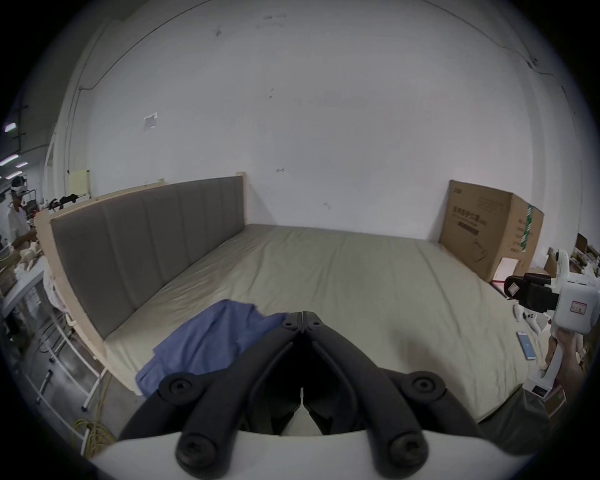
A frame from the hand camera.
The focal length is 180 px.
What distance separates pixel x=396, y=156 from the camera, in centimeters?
99.2 cm
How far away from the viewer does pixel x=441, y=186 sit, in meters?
0.998 m
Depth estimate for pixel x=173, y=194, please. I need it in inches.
21.6 in
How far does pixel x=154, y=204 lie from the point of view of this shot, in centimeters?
46.4 cm
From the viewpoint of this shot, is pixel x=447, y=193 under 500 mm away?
Nope
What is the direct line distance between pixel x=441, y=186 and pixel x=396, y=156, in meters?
0.427 m
